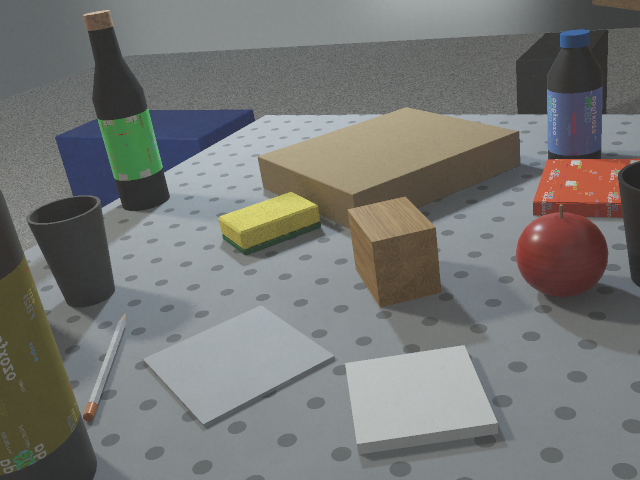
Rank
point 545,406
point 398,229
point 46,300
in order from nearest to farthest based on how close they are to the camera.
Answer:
point 545,406 → point 398,229 → point 46,300

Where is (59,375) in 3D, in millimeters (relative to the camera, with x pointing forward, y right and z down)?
(421, -153, 80)

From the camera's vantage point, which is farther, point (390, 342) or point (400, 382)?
point (390, 342)

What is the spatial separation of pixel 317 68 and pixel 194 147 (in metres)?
2.425

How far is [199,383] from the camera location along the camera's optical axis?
0.521 metres

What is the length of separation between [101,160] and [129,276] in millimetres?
2130

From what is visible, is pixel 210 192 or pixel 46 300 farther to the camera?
pixel 210 192

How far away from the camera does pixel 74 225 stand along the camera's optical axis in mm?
624

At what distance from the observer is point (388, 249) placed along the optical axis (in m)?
0.568

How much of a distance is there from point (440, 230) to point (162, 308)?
0.275 metres

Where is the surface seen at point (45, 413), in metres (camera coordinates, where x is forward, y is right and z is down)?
(0.408, -0.156, 0.099)

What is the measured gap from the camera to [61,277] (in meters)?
0.649

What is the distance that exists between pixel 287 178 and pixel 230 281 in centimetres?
19.1

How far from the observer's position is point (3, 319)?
37.9cm

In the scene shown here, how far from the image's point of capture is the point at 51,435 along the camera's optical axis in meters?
0.413

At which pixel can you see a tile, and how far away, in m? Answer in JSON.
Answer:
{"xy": [235, 363], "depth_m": 0.538}

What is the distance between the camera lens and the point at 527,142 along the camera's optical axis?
897 millimetres

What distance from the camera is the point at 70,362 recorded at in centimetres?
57.9
